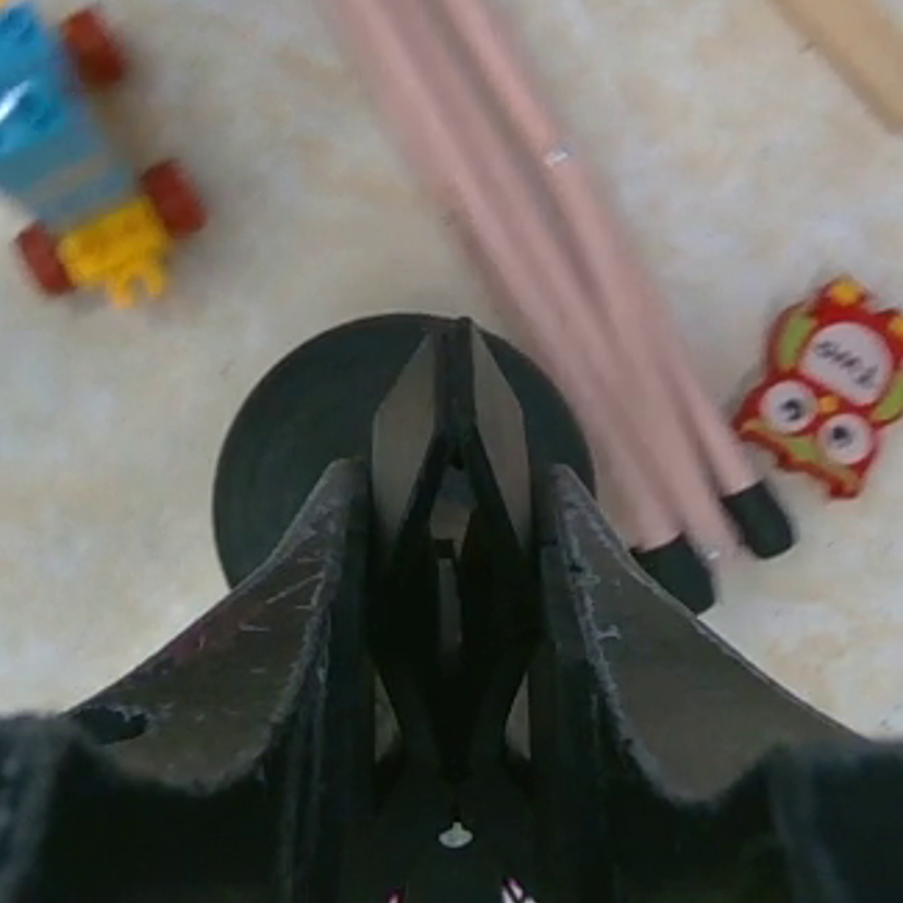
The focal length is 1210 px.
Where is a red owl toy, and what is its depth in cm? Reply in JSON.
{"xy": [837, 390], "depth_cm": 42.4}
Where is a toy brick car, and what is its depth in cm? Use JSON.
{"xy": [26, 129], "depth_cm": 32.3}
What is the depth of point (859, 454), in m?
0.42
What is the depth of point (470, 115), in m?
0.44
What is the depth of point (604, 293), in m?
0.42
